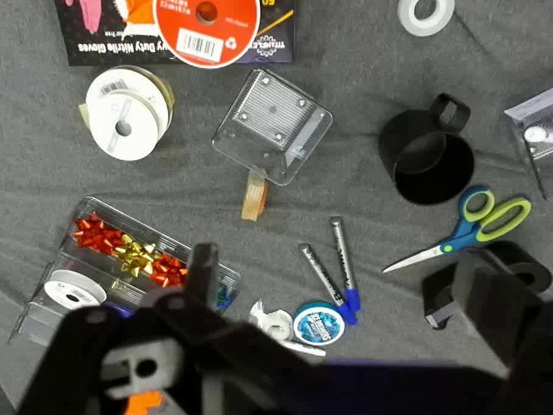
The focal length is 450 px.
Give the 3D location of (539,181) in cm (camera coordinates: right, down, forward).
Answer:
(32.3, -3.2, 56.5)

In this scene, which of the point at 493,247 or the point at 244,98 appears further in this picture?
the point at 493,247

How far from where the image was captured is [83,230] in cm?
61.7

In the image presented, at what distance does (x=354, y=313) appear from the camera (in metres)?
0.712

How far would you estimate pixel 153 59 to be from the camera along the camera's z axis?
47.3 cm

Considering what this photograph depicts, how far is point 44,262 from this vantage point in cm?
68.2

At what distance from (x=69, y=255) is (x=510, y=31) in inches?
25.56

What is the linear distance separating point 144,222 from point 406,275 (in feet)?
1.296

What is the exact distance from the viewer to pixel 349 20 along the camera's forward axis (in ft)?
1.657

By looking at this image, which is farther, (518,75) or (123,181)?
(123,181)

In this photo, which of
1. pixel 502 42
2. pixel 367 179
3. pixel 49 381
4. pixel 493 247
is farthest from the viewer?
pixel 493 247

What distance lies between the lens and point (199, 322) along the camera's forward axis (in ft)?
0.347

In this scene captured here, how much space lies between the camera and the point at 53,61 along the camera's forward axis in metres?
0.533

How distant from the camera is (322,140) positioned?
575 mm

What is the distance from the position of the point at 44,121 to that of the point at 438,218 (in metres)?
0.542

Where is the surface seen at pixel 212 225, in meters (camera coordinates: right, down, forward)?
(-0.094, 0.026, 0.641)

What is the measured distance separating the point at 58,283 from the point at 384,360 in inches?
21.10

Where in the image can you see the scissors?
(460,240)
